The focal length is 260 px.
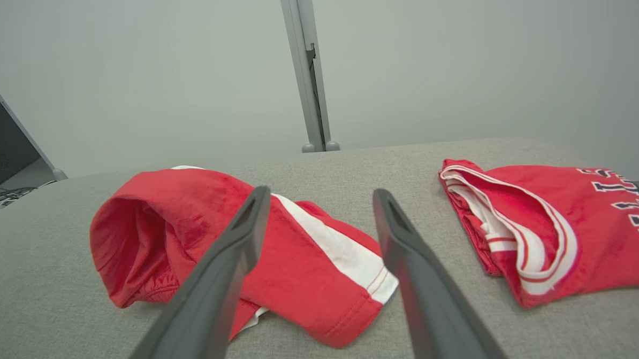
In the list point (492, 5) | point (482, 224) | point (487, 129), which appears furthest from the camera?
point (487, 129)

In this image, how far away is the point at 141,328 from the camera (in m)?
0.22

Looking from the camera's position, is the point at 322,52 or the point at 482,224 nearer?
the point at 482,224

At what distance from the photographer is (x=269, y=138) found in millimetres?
768

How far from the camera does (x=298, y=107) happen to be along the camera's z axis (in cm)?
70.2

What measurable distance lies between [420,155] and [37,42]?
1045 mm

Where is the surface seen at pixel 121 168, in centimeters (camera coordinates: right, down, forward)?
(-69.5, -4.1, 91.4)

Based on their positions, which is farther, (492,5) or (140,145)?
(140,145)

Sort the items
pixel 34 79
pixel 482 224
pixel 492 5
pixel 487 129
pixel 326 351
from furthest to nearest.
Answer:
1. pixel 34 79
2. pixel 487 129
3. pixel 492 5
4. pixel 482 224
5. pixel 326 351

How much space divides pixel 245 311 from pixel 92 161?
104.4 cm

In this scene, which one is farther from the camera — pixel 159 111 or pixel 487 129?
pixel 159 111

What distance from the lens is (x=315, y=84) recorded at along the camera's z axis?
688 millimetres

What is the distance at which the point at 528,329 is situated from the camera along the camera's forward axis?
17.7cm

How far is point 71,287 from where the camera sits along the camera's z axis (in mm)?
273

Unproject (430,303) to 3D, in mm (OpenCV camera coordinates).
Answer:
(27, 31, 63)

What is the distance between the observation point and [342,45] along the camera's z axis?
608mm

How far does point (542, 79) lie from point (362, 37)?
16.98 inches

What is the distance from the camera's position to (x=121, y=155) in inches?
34.63

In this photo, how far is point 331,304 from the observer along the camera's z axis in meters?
0.19

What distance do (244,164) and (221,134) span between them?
0.38 m

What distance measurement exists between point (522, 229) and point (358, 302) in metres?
0.14

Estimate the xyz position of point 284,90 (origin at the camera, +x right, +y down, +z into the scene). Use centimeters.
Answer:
(-9.1, -23.4, 68.1)

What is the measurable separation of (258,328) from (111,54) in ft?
2.74
